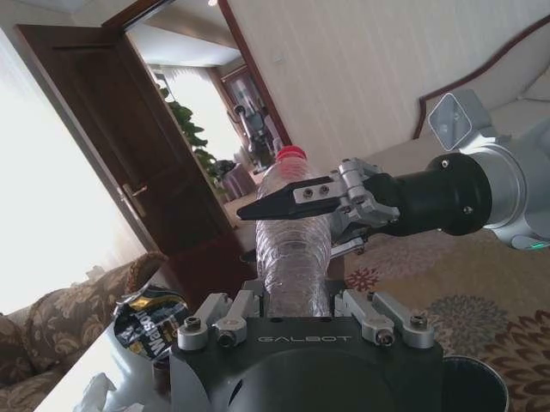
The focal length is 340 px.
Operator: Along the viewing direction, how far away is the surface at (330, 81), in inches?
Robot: 88.9
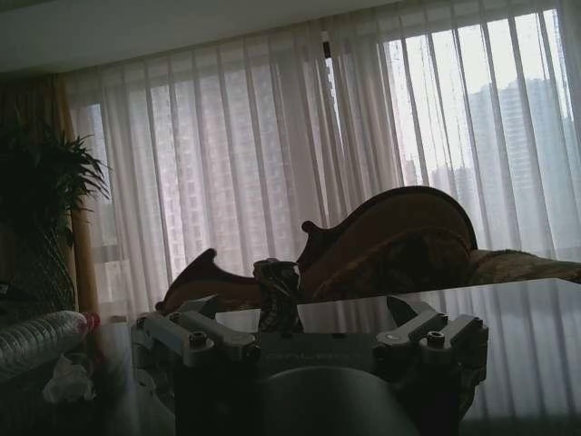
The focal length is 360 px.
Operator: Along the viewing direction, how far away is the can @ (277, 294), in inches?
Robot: 14.1
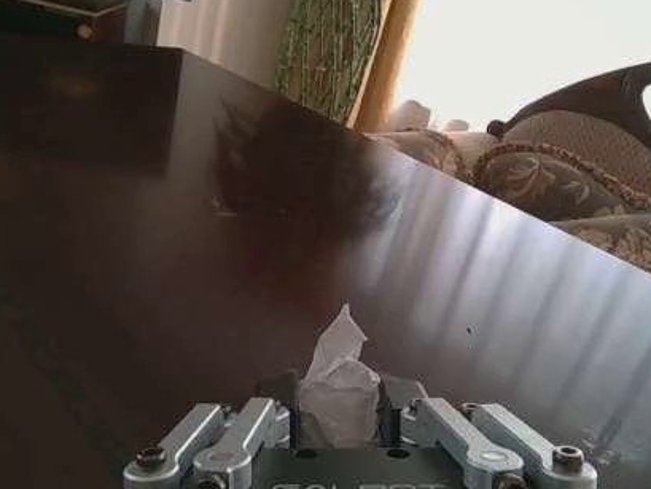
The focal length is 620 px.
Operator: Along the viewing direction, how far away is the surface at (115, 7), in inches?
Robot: 88.5
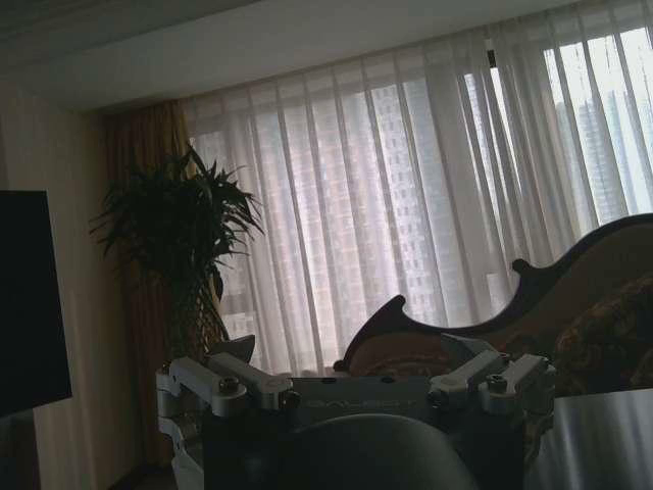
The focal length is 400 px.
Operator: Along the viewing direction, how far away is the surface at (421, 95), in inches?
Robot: 94.7
